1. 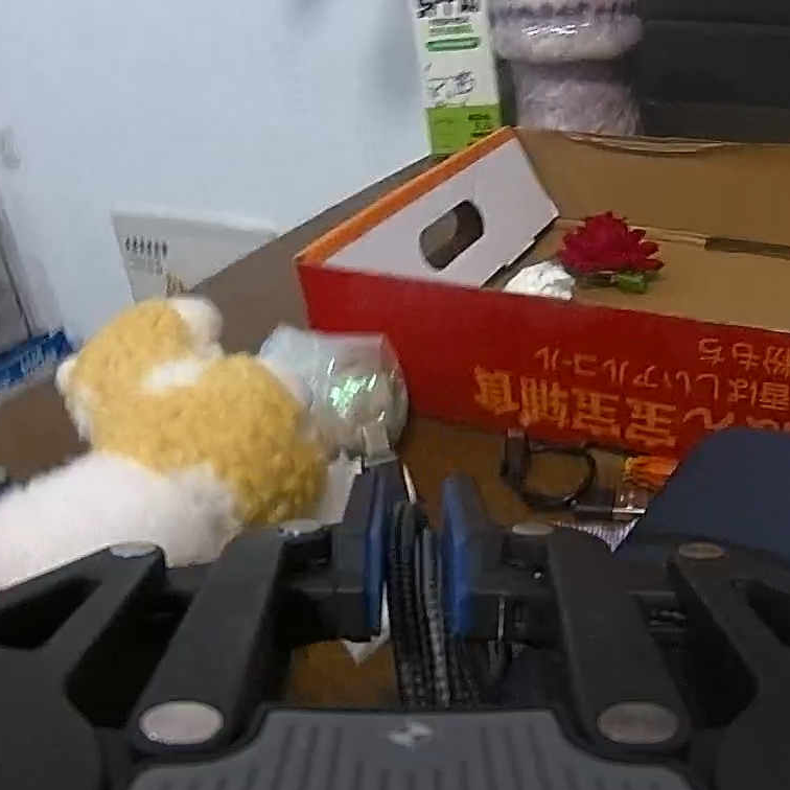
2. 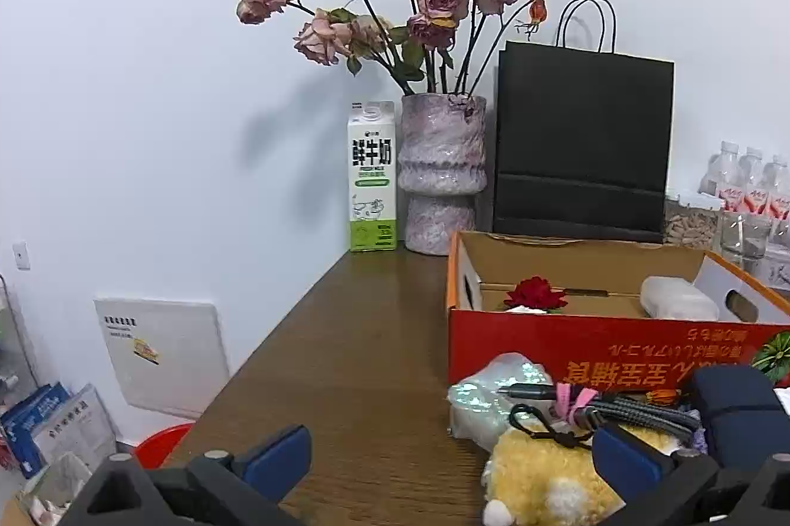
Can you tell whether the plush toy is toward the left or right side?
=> right
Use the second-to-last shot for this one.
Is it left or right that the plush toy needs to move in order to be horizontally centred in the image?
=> right
